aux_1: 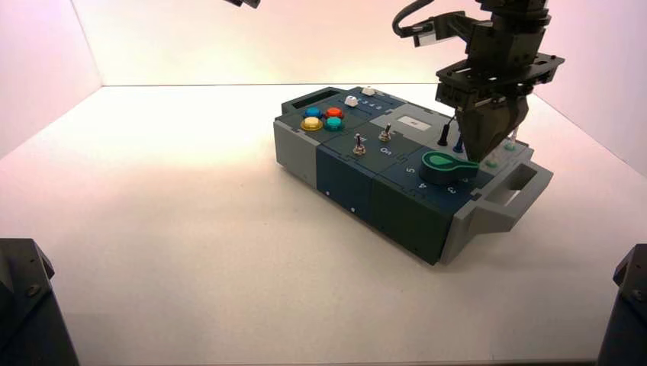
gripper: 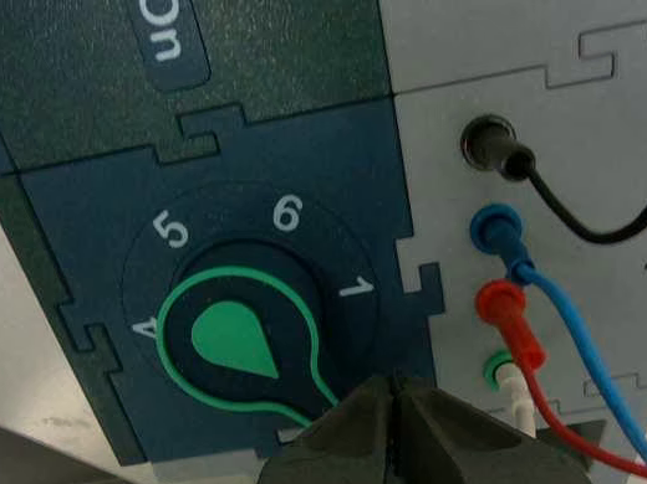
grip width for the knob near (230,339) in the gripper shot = 4.1 cm
